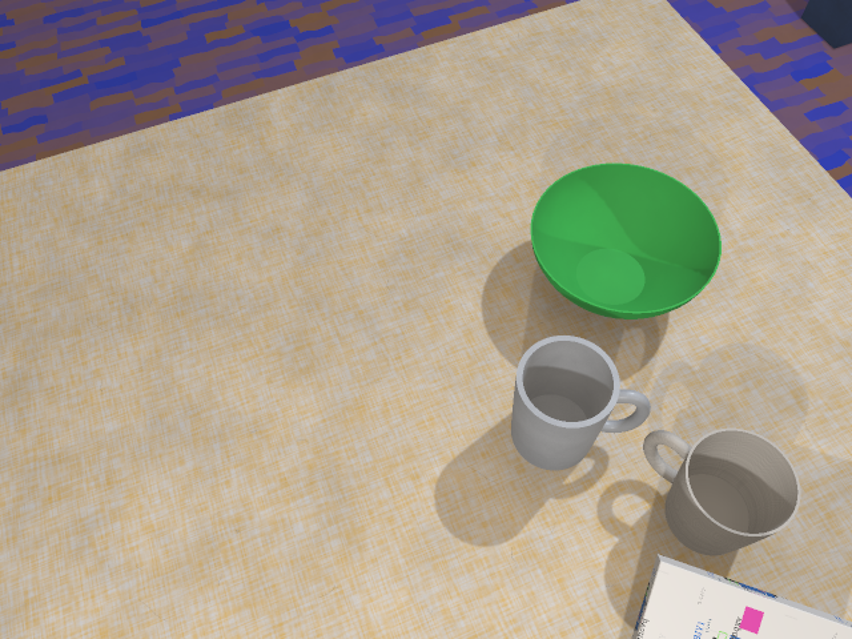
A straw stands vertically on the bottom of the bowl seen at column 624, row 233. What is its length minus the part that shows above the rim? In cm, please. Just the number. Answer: 6.2
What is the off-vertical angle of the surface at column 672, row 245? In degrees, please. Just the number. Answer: 42
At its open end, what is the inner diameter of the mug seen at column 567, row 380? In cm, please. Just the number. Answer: 6.2
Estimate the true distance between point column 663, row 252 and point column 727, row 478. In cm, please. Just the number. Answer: 20.6
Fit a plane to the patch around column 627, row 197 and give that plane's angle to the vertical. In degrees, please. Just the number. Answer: 35
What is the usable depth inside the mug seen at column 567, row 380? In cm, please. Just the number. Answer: 8.4
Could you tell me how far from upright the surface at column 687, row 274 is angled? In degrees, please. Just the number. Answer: 38
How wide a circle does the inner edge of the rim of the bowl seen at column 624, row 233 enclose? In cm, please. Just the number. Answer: 15.2
